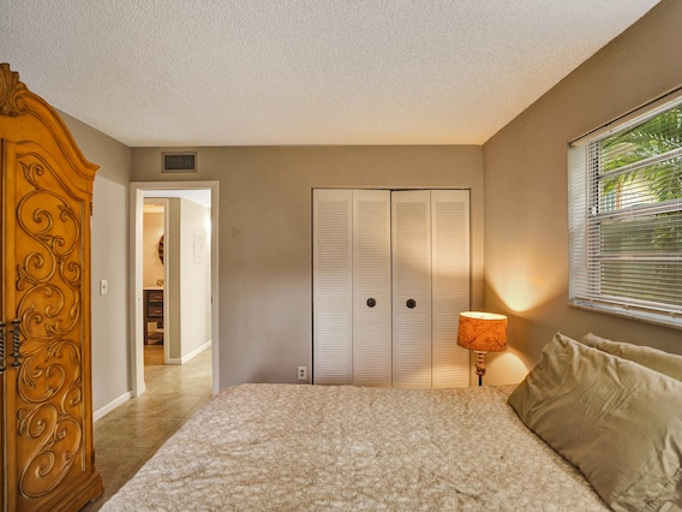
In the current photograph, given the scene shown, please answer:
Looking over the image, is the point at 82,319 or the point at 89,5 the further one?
the point at 82,319

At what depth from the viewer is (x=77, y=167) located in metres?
1.74

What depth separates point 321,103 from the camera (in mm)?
2268

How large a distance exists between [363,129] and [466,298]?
1807 millimetres

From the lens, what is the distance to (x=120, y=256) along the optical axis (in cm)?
297

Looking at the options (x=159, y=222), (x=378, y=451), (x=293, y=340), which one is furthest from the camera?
(x=159, y=222)

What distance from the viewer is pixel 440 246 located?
10.0ft

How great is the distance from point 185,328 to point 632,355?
4654mm

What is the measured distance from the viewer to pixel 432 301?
3.06 m

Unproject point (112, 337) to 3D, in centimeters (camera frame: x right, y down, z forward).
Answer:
(-203, 72, 287)

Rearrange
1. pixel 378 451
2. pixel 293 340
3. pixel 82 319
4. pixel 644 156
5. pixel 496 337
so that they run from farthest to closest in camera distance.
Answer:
pixel 293 340 → pixel 496 337 → pixel 82 319 → pixel 644 156 → pixel 378 451

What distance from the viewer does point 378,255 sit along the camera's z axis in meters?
3.07

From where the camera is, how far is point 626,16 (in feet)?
4.78

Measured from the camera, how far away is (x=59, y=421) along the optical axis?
63.4 inches

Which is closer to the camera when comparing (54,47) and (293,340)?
(54,47)

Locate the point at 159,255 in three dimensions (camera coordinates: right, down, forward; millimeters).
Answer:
(-3098, -9, 5493)

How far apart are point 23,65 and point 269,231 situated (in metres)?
1.88

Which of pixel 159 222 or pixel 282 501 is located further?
pixel 159 222

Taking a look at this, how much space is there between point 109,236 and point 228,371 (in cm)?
161

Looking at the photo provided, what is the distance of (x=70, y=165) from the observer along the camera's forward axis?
1696 millimetres

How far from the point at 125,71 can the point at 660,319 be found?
117 inches

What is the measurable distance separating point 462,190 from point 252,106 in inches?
78.7

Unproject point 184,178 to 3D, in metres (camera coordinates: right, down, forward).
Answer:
(-1.52, -0.75, 3.13)
